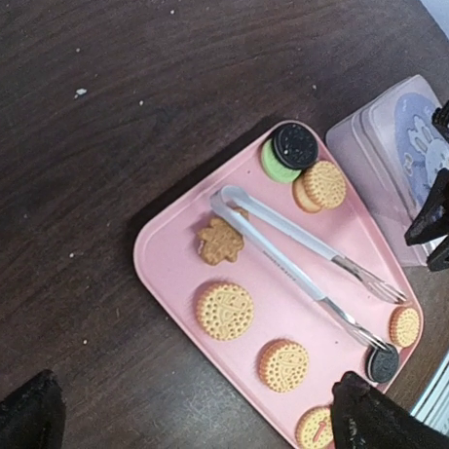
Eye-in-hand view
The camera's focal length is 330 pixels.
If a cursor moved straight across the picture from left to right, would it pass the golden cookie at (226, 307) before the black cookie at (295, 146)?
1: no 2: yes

2: yes

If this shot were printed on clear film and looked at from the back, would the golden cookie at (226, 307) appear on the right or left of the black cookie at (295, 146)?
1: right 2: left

1: right

